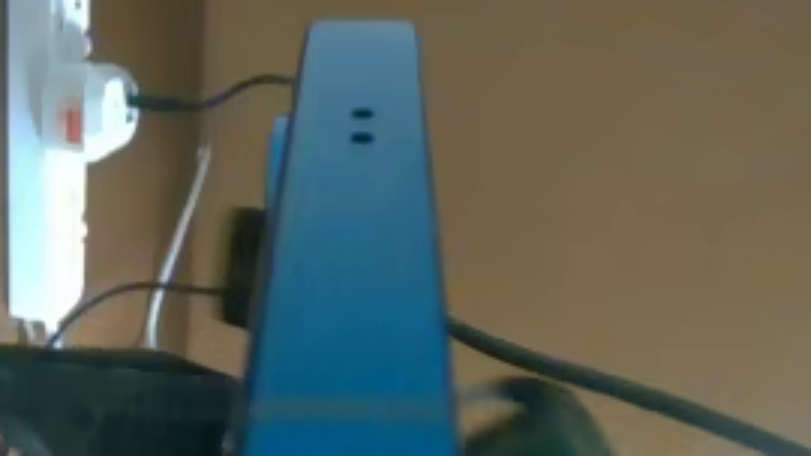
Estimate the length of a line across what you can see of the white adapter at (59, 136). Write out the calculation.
Physical size ≈ 6.6 cm
Edges: (7, 136), (130, 136)
Size in the image = 130 - 7 = 123 px
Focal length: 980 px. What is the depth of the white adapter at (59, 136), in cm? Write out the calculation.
Depth = focal length · physical size / size in the image = 980 · 6.6 / 123 = 52.6 cm
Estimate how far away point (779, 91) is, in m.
0.844
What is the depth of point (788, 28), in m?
0.829
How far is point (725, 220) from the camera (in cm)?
88.3
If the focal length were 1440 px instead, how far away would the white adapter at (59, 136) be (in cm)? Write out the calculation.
Depth = focal length · physical size / size in the image = 1440 · 6.6 / 123 = 77.3 cm
